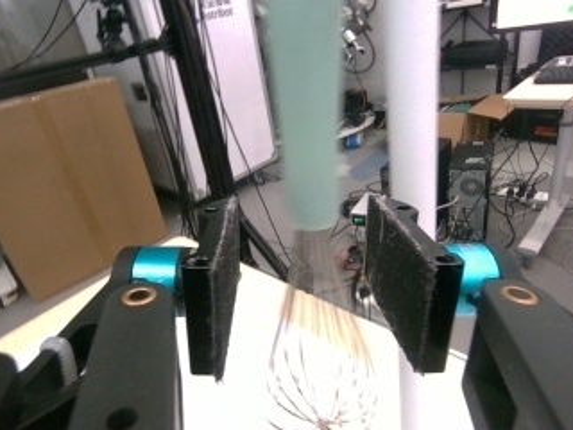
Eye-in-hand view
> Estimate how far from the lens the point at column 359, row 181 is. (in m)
About 2.424 m
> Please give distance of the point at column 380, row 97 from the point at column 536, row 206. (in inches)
About 70.5 in
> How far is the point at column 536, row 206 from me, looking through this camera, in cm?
About 184.5 cm
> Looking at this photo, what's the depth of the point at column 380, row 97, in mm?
About 3319 mm
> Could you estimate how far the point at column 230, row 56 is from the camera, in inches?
About 88.6 in
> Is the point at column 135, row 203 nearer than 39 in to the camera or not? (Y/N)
N
